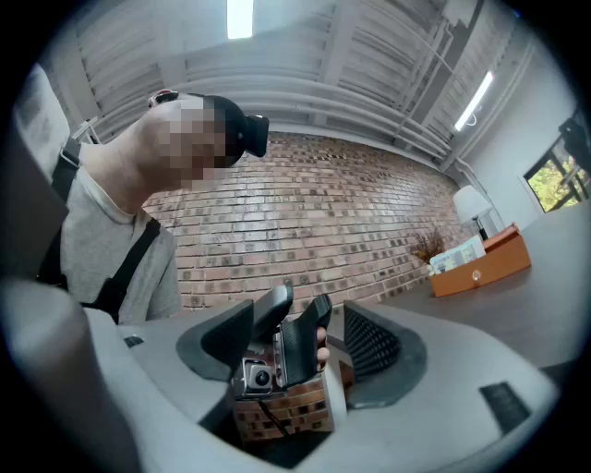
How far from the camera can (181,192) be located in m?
0.69

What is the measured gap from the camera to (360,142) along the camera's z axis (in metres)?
1.41

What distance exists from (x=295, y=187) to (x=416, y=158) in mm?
2380

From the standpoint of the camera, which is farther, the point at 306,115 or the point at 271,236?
the point at 306,115

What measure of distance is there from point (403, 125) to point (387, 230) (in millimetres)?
1729

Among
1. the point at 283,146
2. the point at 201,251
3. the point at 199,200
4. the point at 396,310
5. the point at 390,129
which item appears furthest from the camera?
the point at 390,129

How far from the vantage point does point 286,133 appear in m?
1.18

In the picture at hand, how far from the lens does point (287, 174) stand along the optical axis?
2.869ft

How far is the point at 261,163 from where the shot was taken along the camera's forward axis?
2.912 ft

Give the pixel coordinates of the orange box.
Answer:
(479, 269)

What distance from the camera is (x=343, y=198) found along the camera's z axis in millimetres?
853

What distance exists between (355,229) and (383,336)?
0.76m

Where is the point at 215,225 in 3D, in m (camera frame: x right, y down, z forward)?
(-0.397, -0.044, 0.629)

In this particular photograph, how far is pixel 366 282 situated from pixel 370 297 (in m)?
0.08

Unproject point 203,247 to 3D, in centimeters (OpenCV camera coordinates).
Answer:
(-42.4, 5.6, 56.8)

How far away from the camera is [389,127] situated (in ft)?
4.46

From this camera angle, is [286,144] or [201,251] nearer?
[201,251]

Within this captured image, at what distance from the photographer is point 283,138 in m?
1.13
